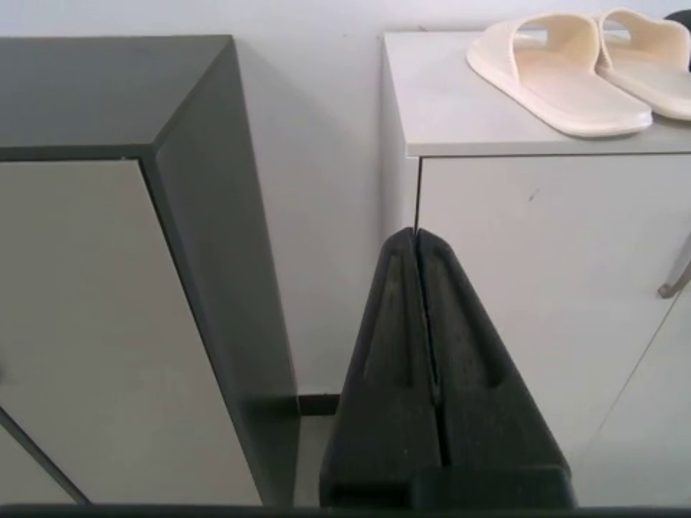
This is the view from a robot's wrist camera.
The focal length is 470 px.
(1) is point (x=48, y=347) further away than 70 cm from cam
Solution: no
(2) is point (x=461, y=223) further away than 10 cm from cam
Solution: yes
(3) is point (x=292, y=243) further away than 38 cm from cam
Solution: yes
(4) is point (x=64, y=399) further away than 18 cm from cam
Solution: yes
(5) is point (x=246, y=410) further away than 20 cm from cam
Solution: yes
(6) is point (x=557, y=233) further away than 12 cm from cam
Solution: yes
